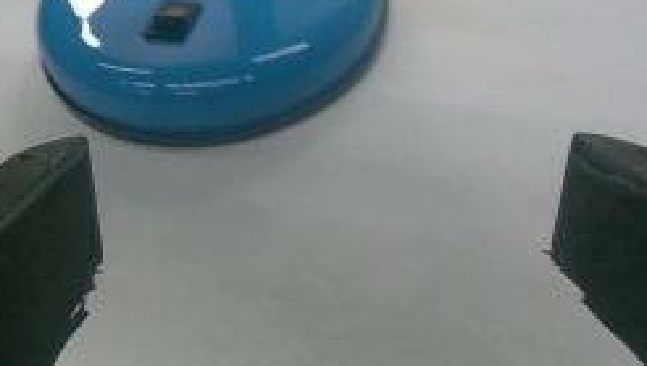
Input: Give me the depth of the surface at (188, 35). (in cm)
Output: Approx. 19.5 centimeters
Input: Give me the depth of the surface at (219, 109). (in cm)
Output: Approx. 18.8 centimeters
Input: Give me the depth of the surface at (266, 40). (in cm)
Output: Approx. 19.3 centimeters
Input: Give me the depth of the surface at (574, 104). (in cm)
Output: Approx. 20.2 centimeters
